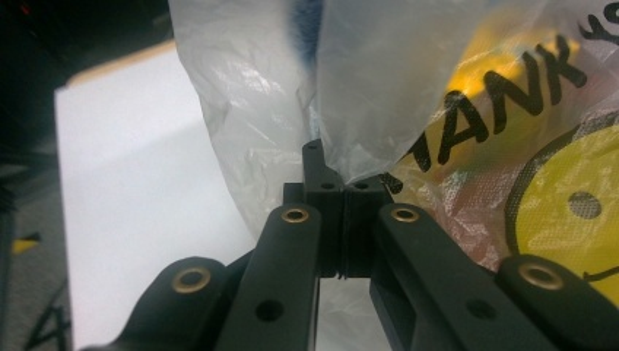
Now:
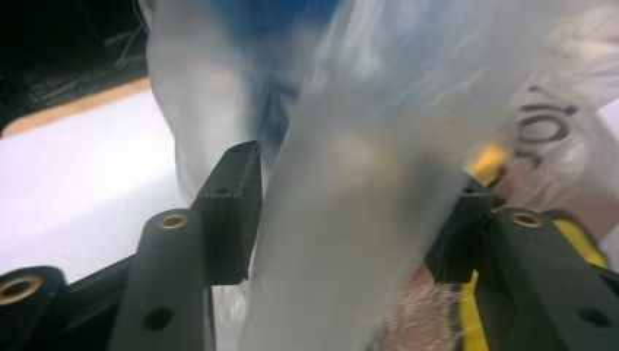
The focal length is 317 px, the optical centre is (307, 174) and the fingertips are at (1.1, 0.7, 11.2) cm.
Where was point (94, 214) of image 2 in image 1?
[145, 149]
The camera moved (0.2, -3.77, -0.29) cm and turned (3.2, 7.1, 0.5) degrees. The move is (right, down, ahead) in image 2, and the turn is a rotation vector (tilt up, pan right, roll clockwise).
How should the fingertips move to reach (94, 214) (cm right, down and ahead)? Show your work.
Same point in image 1: (145, 149)
Lens distortion: small
Corrected for the turn = (145, 149) rotated by (-3.2, -7.1, -0.5) degrees = (92, 167)
Parallax in y = 167 - 214 = -47 px
Pixels from centre = 167 - 174 = -7 px
Depth = (focal length · move down - pixels from centre · move ahead) / parallax = (317 · (-3.77) - (-7) · (-0.29)) / (-47) = (-1195.09 - 2.03) / (-47) = -1197.12 / (-47) = 25.5 cm
Right of the camera ≈ -17.4 cm
Down from the camera ≈ 3.2 cm
From the fingertips = (right, down, depth) - fingertips = (-17.4, 3.2, 25.5) - (1.1, 0.7, 11.2) = (-18.5, 2.5, 14.3) cm
Is that point where the fingertips would close? no
